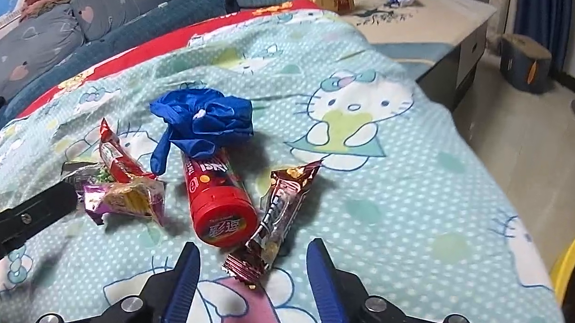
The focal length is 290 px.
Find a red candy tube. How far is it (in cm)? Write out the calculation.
Pixel: (218, 205)
Edges: (189, 205), (249, 196)
Size in pixels = √((249 − 189)² + (205 − 196)²) = 61 px
Physical size ≈ 3.3 cm
Depth = focal length × physical size ÷ size in pixels = 290 × 3.3 ÷ 61 = 15.7 cm
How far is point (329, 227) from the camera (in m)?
0.149
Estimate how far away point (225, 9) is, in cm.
183.4
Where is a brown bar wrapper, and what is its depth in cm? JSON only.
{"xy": [279, 212], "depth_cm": 14.8}
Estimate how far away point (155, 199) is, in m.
0.168
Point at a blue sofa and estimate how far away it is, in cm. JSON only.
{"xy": [117, 1], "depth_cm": 190.1}
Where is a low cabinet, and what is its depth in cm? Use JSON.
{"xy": [426, 20], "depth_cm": 69.6}
